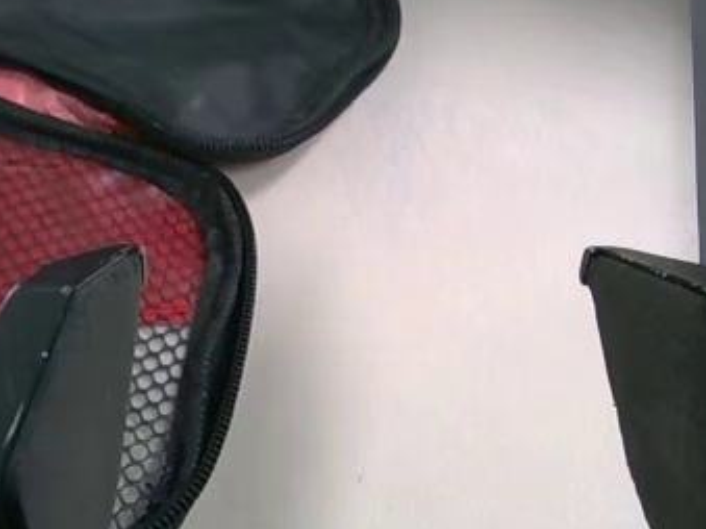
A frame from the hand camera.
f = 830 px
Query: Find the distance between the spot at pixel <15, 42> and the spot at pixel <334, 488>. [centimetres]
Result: 14.5 centimetres
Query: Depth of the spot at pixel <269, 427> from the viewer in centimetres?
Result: 18.3 centimetres
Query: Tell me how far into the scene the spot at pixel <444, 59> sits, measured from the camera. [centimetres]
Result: 26.9 centimetres
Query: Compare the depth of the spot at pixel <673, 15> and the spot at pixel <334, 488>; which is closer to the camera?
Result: the spot at pixel <334, 488>
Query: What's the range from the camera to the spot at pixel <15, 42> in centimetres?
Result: 21.6 centimetres
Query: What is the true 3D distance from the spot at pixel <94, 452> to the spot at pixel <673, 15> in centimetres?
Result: 28.9 centimetres
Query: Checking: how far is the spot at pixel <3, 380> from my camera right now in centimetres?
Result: 6.6 centimetres
